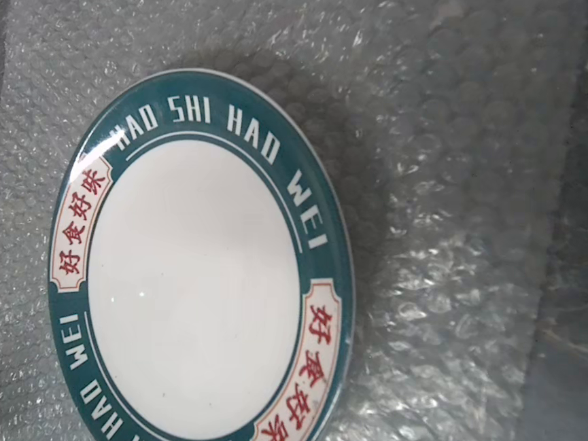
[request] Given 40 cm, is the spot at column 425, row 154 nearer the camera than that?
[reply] yes
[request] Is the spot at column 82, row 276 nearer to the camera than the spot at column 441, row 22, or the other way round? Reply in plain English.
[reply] The spot at column 441, row 22 sits closer.
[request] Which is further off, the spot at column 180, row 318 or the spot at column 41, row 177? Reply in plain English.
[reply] It would be the spot at column 41, row 177.
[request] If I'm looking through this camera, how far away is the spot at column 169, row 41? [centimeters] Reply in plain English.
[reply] Somewhere near 23.6 cm.
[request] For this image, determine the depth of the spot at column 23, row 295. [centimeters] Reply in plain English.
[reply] About 29.3 cm from the camera.
